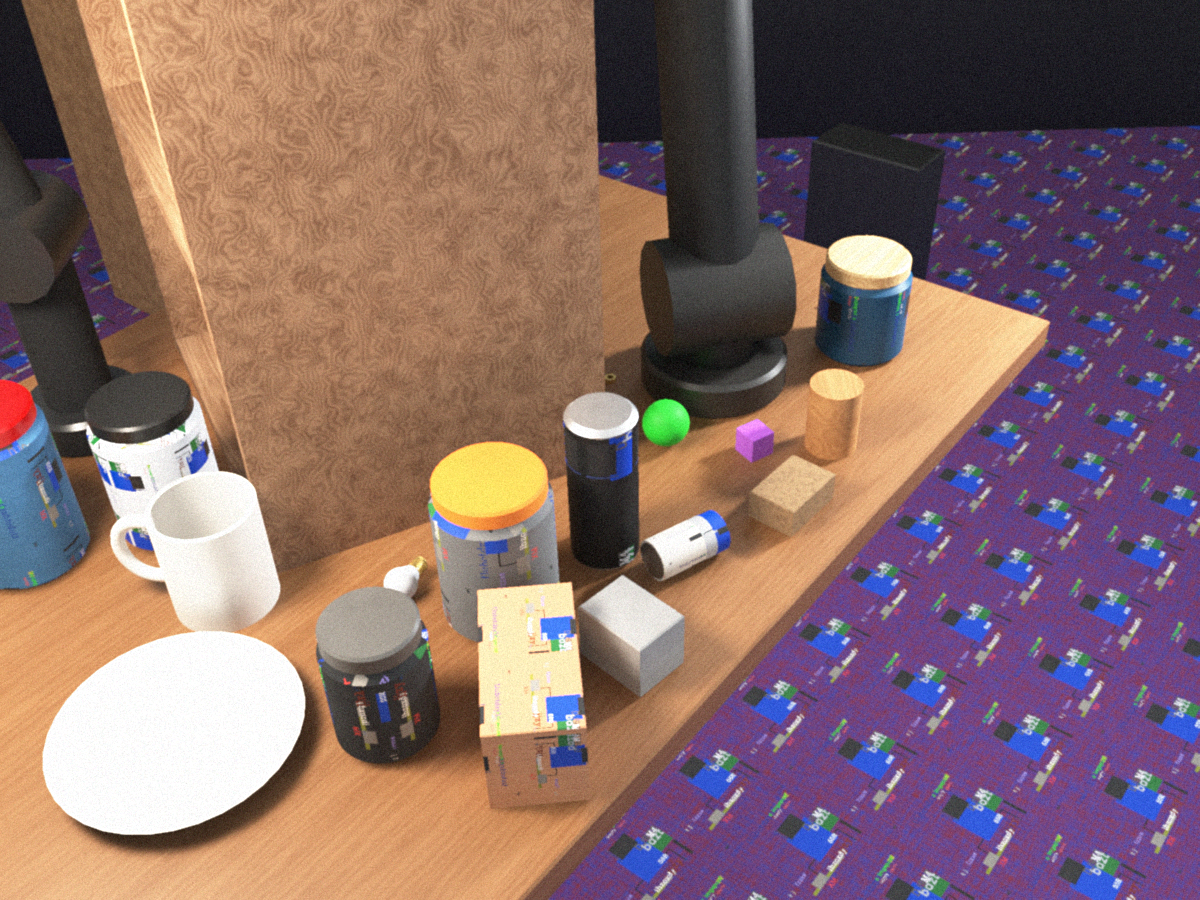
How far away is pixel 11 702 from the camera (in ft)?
2.779

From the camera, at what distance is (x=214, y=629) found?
0.889m

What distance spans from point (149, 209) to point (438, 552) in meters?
0.478

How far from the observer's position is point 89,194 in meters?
2.802

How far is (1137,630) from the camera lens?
2050 mm

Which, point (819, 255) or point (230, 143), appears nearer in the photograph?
point (230, 143)

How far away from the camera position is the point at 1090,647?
79.65 inches

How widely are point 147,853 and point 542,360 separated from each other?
17.21 inches

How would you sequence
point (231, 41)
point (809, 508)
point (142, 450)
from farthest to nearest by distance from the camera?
1. point (809, 508)
2. point (142, 450)
3. point (231, 41)

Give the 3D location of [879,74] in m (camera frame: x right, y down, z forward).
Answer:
(0.794, -1.067, 3.493)

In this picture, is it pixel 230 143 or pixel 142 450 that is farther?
pixel 142 450

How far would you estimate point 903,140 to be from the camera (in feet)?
8.231

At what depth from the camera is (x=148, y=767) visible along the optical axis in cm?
79.6

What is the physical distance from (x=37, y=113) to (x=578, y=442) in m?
3.280

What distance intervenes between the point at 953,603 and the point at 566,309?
139.0cm

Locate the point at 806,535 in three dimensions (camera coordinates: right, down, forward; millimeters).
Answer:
(161, 67, 958)

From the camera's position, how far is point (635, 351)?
3.827 feet
